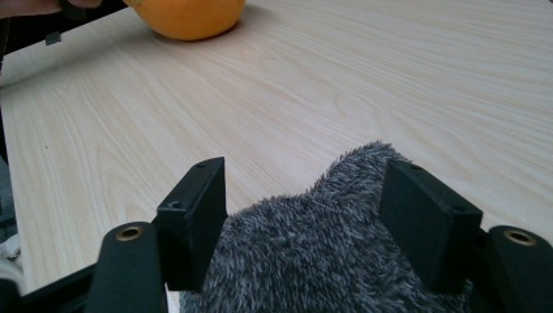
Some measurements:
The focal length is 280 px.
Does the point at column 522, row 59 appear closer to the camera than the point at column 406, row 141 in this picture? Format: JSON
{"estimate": false}
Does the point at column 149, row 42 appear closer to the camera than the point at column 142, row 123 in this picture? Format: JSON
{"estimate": false}
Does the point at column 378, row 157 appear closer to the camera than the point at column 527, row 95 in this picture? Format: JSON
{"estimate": true}
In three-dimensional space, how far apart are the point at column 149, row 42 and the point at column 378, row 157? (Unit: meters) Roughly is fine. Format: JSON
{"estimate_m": 0.36}
